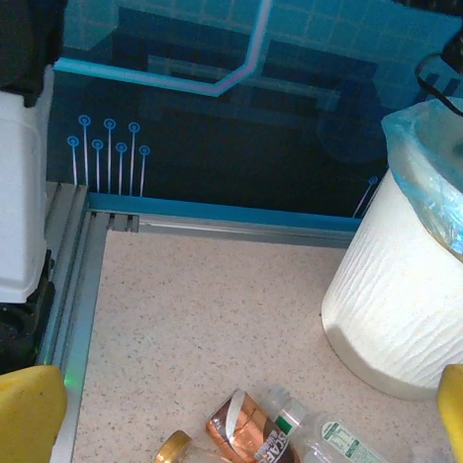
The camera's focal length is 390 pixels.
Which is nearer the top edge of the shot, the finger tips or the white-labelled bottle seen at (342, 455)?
the finger tips

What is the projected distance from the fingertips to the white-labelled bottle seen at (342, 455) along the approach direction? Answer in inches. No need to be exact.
7

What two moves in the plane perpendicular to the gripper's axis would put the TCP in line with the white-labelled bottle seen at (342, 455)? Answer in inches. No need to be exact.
right by 4; down by 12

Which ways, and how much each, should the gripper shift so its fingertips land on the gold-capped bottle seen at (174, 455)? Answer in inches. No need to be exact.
left by 3; down by 11; forward by 7

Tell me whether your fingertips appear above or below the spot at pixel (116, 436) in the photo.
above

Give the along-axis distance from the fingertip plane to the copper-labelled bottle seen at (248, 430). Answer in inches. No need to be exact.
8

